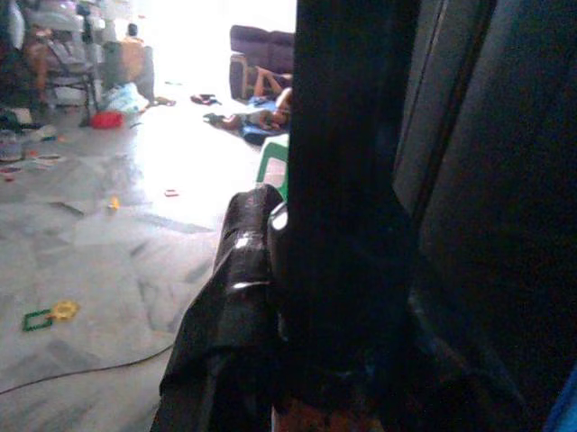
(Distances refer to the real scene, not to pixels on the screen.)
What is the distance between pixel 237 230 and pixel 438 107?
1.879 feet

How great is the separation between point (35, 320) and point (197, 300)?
1345mm

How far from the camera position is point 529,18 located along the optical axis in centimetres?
50.4

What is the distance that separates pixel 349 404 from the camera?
6.2 centimetres

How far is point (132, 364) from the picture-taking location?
103.0 cm

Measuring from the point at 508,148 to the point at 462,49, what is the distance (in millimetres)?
178

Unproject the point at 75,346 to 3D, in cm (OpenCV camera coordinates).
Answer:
(-62.7, 38.3, 106.2)

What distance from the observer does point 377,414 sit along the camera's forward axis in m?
0.06

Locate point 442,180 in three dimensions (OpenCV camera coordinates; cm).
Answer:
(25.9, -5.8, 63.1)

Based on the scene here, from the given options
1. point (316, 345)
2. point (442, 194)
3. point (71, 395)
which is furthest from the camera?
point (71, 395)

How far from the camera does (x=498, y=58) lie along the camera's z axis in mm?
531

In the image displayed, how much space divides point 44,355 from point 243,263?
1230 millimetres

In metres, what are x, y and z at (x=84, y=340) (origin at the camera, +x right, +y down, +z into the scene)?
(-0.612, 0.375, 1.082)

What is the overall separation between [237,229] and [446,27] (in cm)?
55.3

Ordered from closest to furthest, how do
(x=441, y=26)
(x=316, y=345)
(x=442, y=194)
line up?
(x=316, y=345), (x=441, y=26), (x=442, y=194)

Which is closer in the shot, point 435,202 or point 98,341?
point 435,202

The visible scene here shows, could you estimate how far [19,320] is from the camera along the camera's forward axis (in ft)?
3.66

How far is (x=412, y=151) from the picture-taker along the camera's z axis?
59.9 cm

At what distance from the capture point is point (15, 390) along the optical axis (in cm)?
92.3

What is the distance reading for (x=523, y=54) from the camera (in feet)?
1.72

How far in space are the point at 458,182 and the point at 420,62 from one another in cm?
21.4

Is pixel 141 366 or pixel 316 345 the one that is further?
pixel 141 366

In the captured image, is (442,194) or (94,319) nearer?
(442,194)
